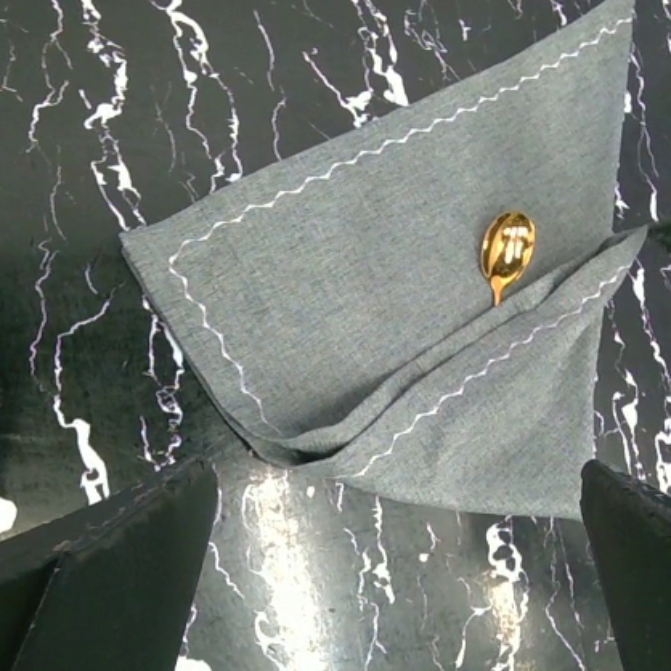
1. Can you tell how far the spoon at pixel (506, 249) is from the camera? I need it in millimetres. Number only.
444
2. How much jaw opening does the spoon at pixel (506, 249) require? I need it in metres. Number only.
0.034
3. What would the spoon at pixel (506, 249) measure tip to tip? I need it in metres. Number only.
0.059
